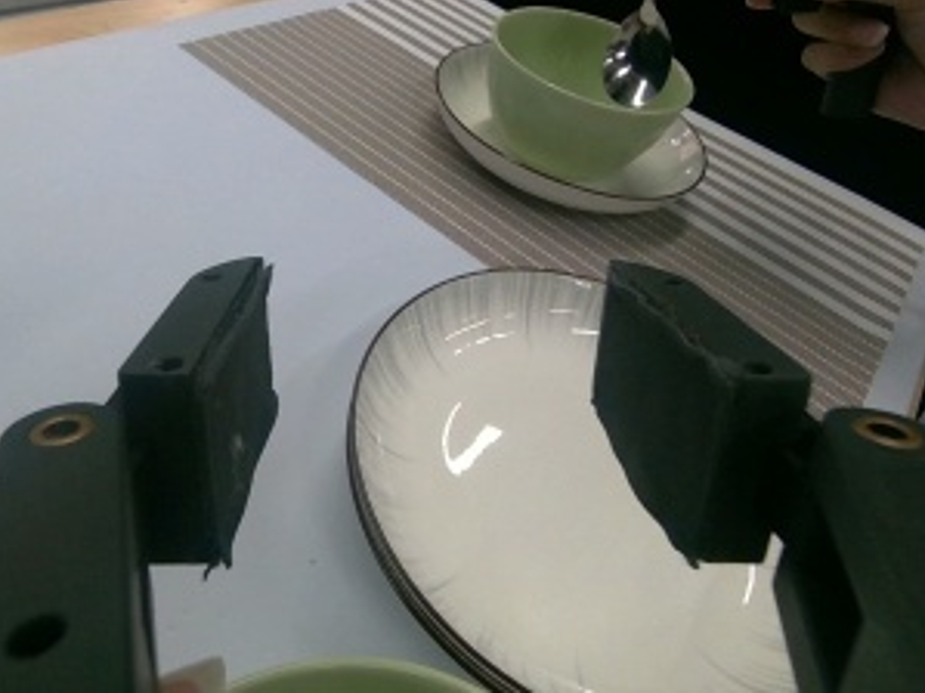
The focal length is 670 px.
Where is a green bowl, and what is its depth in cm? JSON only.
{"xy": [573, 131], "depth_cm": 36.6}
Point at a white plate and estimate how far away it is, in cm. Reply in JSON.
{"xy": [539, 576], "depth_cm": 22.8}
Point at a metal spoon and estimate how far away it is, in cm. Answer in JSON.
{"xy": [635, 63], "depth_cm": 35.3}
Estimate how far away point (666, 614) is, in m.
0.23
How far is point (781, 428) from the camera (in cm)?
7.6
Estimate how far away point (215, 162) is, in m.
0.37
